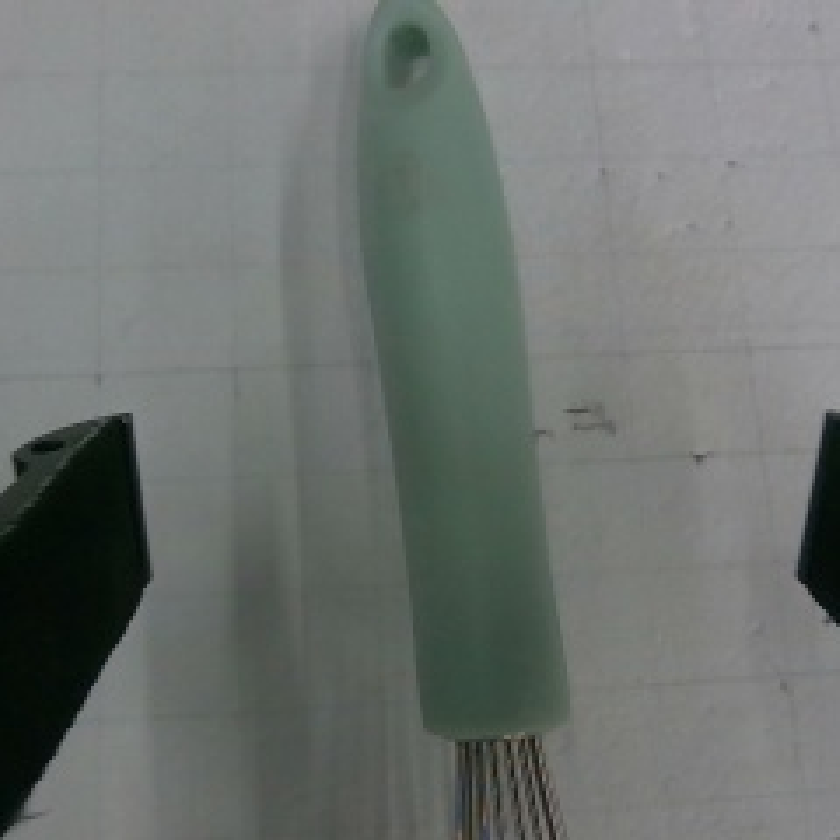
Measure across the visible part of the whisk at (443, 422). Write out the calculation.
Physical span ≈ 2.2 cm
Edges: (389, 429), (531, 411)
Span in pixels = √((531 - 389)² + (429 - 411)²) = 143 px
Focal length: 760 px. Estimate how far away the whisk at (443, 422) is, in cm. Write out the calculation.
Depth = focal length · physical span / span in pixels = 760 · 2.2 / 143 = 11.7 cm
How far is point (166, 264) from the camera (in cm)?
14.0
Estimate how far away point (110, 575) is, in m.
0.090
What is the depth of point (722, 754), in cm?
13.0
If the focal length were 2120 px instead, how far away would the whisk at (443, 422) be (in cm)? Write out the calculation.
Depth = focal length · physical span / span in pixels = 2120 · 2.2 / 143 = 32.6 cm
